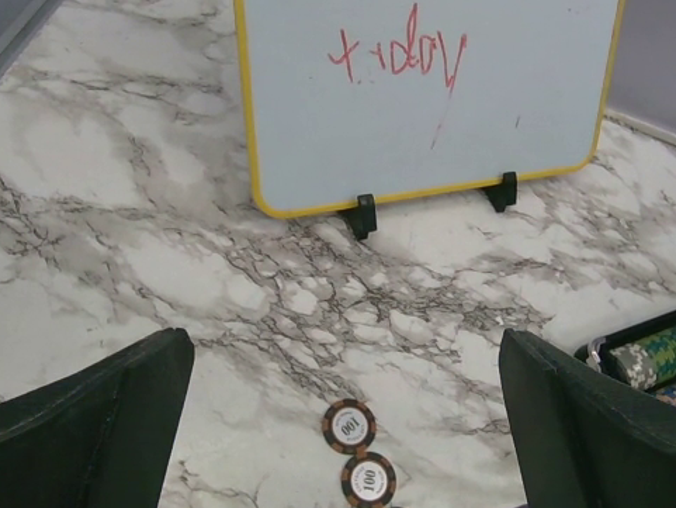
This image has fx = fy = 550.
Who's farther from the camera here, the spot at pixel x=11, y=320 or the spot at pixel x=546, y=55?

spot at pixel x=546, y=55

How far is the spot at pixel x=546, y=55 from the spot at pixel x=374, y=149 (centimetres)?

17.8

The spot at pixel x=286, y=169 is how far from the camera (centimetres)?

42.9

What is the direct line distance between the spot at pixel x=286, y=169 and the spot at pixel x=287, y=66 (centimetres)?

7.5

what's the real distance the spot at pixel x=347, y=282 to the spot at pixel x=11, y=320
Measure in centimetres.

24.2

